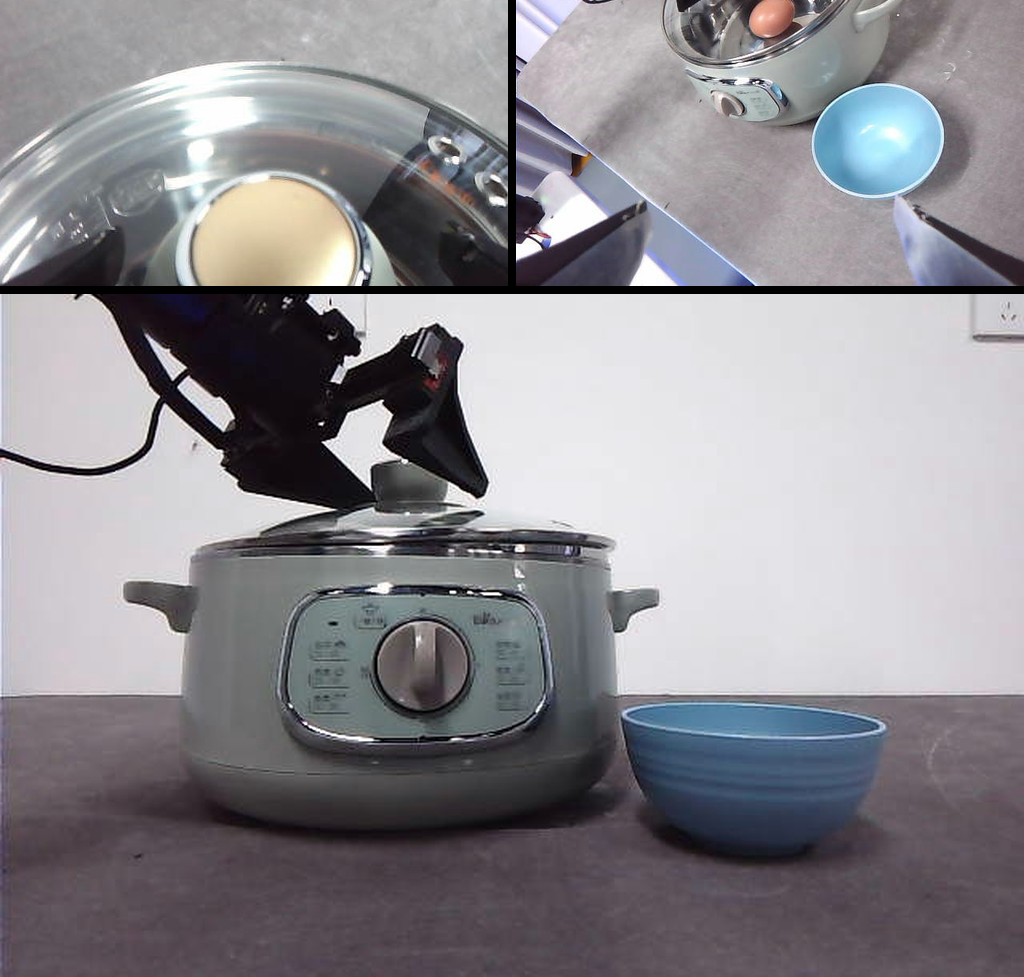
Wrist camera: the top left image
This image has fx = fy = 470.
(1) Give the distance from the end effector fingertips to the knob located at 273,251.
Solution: It measures 2.2 centimetres.
